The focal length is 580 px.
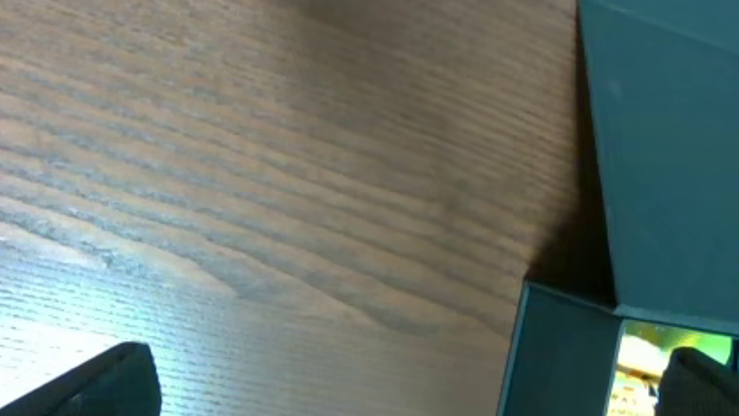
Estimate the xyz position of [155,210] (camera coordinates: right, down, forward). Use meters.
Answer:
(-0.098, 0.001, 0.273)

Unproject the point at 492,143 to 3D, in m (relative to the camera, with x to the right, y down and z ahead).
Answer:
(0.068, -0.036, 0.311)

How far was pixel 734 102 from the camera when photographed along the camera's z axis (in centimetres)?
32.4

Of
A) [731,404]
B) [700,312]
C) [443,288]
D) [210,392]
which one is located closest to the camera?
[731,404]

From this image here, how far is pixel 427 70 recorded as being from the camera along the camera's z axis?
29.9 centimetres

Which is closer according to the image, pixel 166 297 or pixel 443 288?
pixel 166 297

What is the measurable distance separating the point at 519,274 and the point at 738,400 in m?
0.251

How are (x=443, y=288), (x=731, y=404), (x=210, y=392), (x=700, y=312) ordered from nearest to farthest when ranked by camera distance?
(x=731, y=404) < (x=700, y=312) < (x=210, y=392) < (x=443, y=288)

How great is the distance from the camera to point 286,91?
0.283 m

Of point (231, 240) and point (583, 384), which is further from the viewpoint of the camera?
point (231, 240)

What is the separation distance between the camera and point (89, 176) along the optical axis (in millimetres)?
265

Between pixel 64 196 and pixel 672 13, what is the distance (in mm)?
345

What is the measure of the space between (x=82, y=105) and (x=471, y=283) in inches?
8.25

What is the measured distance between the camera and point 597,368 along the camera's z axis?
25.5 cm

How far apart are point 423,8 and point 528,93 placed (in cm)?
7.5

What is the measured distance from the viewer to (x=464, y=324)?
31.5cm

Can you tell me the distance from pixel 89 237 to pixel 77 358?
0.054m

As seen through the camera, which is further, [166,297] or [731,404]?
[166,297]

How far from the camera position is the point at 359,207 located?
0.296 meters

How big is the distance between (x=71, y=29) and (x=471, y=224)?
0.214 meters

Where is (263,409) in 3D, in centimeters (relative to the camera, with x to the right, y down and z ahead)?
(-5.1, 9.8, 29.2)

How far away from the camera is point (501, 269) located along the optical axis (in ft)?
1.043

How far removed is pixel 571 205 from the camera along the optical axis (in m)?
0.326
